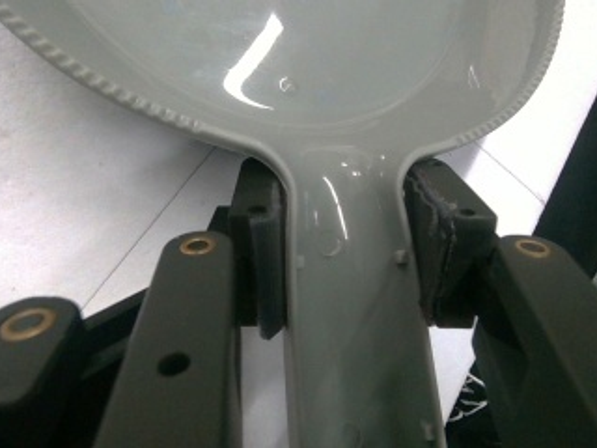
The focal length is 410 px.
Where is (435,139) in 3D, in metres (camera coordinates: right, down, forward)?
(0.036, -0.023, 0.106)

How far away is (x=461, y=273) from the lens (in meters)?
0.08

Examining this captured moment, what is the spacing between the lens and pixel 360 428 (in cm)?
7.8

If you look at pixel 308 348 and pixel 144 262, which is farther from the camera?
pixel 144 262

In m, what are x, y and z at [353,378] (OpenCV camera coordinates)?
(0.011, 0.032, 0.082)

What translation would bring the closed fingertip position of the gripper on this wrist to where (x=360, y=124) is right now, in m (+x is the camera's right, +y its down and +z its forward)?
(0.008, -0.024, 0.006)

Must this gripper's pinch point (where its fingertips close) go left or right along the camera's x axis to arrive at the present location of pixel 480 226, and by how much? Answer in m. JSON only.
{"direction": "right", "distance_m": 0.026}

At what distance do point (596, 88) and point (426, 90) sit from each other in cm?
10.0

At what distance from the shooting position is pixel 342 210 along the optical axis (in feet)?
0.31

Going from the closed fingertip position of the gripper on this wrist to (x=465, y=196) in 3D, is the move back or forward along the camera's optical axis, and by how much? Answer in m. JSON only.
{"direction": "back", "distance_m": 0.022}

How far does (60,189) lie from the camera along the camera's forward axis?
0.349 feet

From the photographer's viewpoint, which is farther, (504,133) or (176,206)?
(504,133)

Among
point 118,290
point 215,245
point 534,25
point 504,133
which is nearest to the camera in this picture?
point 215,245

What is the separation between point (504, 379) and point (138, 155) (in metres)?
0.10

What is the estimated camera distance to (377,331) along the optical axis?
86 mm

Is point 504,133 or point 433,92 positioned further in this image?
point 504,133

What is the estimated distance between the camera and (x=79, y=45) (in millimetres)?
89

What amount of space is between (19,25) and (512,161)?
150 mm

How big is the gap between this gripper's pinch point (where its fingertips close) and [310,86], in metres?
0.04

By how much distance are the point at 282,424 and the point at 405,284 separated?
0.184 feet

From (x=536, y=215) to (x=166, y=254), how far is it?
134mm

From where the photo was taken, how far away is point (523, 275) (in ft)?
0.23

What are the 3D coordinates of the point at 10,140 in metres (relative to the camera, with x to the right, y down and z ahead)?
(-0.073, -0.021, 0.105)

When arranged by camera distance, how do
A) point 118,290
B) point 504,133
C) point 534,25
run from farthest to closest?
point 504,133 > point 534,25 > point 118,290

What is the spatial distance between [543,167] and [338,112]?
0.09m

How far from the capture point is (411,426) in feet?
0.25

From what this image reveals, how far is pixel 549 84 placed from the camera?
6.26 inches
